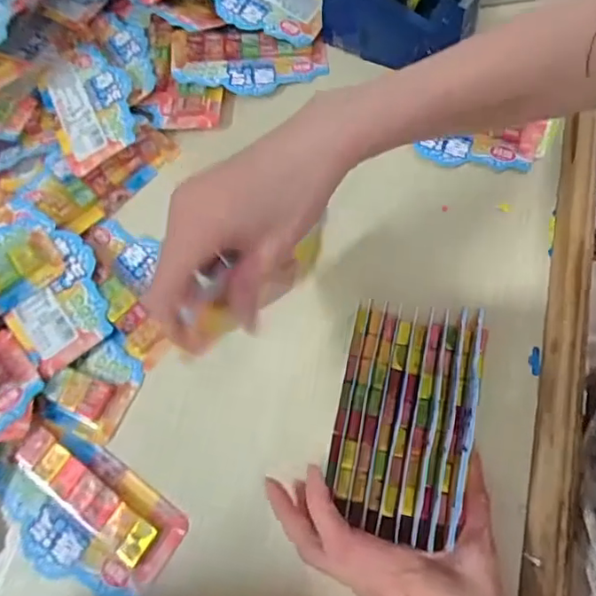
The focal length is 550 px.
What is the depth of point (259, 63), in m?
0.510
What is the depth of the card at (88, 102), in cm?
50.6
